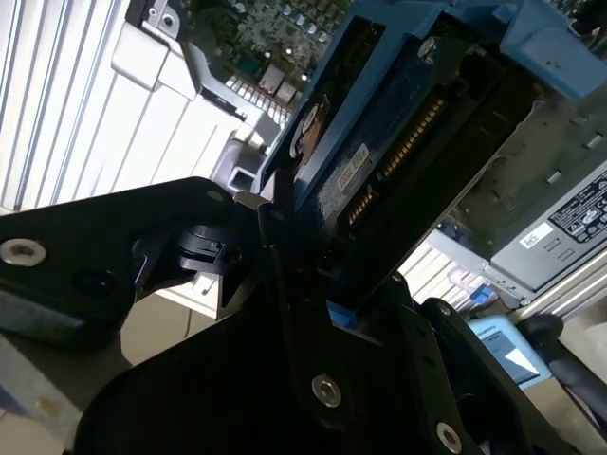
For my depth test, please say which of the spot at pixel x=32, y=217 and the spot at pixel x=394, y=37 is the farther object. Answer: The spot at pixel x=394, y=37 is farther.
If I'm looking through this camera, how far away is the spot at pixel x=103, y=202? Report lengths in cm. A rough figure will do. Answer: Around 9 cm.
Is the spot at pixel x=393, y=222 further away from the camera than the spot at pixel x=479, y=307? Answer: no
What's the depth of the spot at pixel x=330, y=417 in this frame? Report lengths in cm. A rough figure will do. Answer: That's 6 cm.
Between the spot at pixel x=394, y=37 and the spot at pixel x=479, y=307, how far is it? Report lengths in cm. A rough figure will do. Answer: Best guess: 57 cm.
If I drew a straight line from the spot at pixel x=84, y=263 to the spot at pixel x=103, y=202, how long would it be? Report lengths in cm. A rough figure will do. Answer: 2 cm
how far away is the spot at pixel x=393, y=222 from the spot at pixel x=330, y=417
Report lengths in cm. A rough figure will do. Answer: My estimate is 6 cm.
